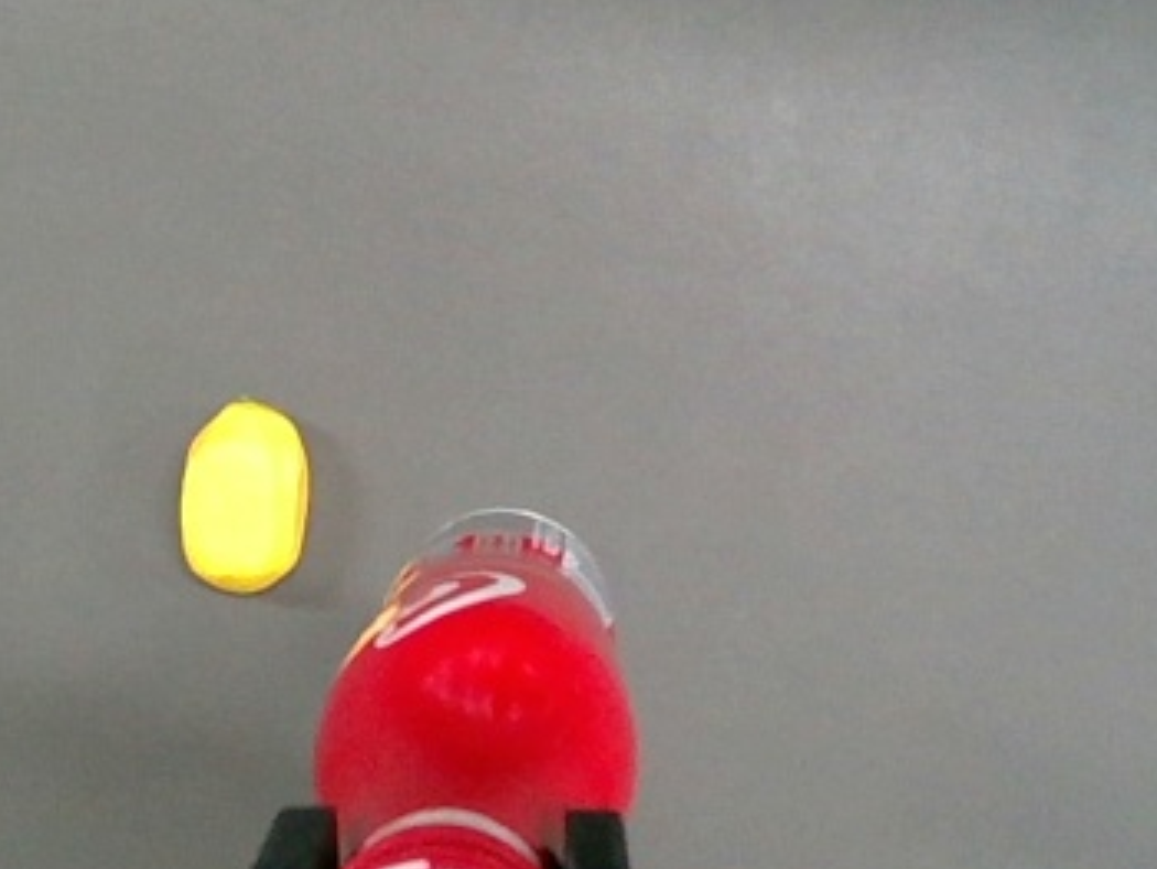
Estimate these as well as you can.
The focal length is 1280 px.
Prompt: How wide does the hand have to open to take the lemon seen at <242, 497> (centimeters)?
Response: ~5.3 centimetres.

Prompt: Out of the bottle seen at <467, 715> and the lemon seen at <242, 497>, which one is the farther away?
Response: The lemon.

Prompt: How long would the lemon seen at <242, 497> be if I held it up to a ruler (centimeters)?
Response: ~8.2 centimetres.

